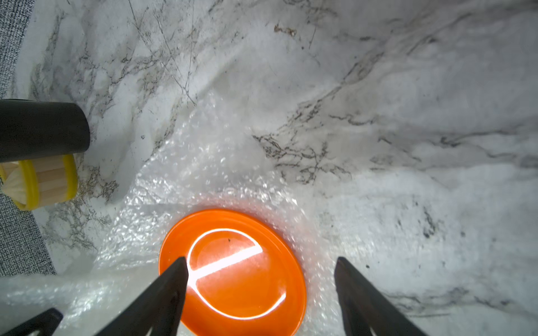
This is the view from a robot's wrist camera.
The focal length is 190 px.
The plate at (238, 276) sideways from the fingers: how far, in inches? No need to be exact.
I need to move sideways to line up with the plate at (238, 276), and the move is 1 inch to the left.
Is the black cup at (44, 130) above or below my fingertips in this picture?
In the picture, the black cup at (44, 130) is above the fingertips.
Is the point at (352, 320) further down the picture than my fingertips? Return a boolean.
True.
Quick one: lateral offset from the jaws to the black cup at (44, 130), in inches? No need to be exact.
Seen from the wrist camera, the black cup at (44, 130) is offset from the fingertips by 12 inches to the left.
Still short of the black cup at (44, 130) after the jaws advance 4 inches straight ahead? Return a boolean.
true
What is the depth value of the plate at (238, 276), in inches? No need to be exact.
The camera's distance to the plate at (238, 276) comes out to 8 inches.
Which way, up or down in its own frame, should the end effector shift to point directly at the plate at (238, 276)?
For pointing at the plate at (238, 276), the required vertical shift in the tool frame is down.
